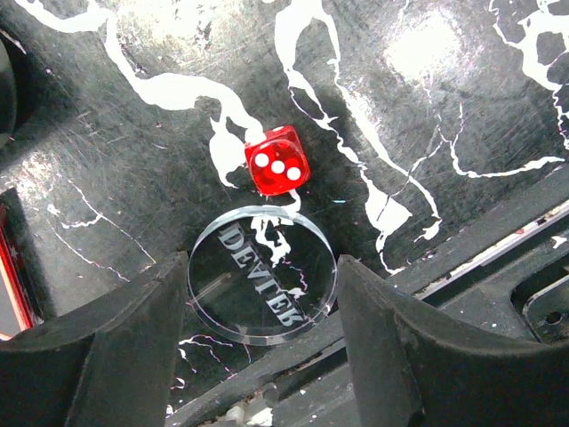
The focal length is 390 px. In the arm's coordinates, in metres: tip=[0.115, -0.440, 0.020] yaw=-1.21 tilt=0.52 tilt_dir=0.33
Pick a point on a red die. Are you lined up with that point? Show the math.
Red die: pixel (277, 162)
Where the gripper would land: (260, 262)
Offset right in the picture: about 0.005 m
Offset up in the picture: about 0.043 m
Picture right, in the arm's axes = (cos(yaw), sin(yaw)) = (cos(-1.21), sin(-1.21)) = (0.353, -0.936)
Picture up, in the arm's axes = (-sin(yaw), cos(yaw)) = (0.936, 0.353)
Move = offset right * picture right + offset up * picture up = 0.005 * (0.353, -0.936) + 0.043 * (0.936, 0.353) = (0.042, 0.010) m
Goal = tip + move = (0.115, -0.440) + (0.042, 0.010) = (0.157, -0.430) m
Distance to move = sqrt(0.042^2 + 0.010^2) = 0.043 m
Lined up (within 0.02 m)? 0.043 >= 0.02, so no
